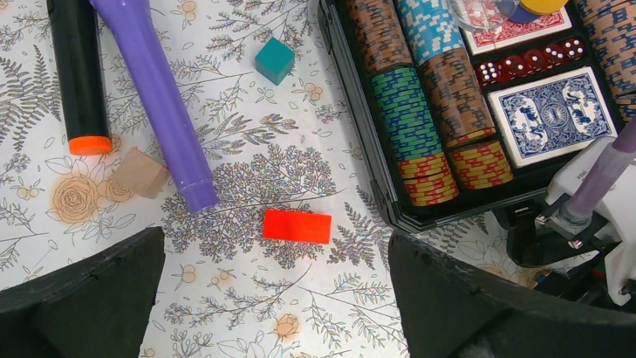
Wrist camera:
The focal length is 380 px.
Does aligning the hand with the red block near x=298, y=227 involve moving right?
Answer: Yes.
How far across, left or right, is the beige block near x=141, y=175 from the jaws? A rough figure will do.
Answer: 11 centimetres left.
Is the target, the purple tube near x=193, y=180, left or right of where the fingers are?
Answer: Left.
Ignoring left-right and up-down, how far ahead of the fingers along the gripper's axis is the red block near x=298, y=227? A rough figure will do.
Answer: 9 centimetres.
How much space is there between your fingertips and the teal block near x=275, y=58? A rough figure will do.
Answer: 21 centimetres.
